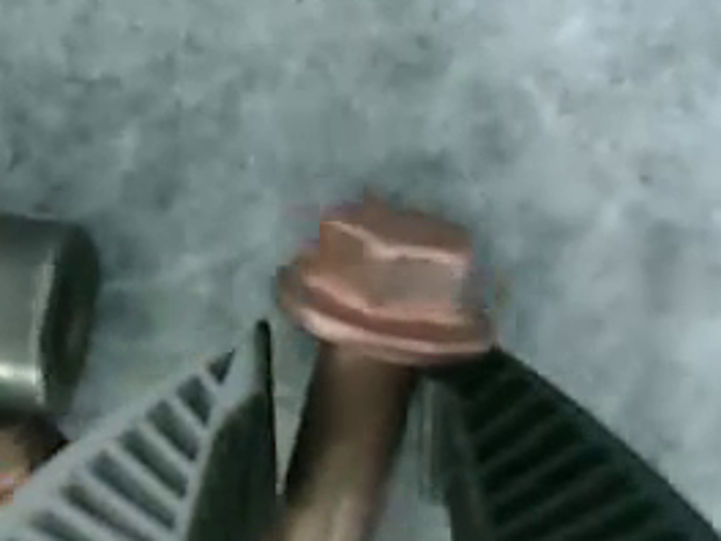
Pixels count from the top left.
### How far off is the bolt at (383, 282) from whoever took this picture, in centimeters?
10.2 cm.

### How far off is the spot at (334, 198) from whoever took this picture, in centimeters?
10.9 cm.

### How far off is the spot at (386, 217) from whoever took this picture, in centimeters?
10.6 cm.

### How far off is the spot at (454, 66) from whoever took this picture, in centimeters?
10.4 cm.

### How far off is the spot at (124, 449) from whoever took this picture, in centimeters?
10.1 cm.

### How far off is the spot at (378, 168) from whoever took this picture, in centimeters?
10.8 cm.

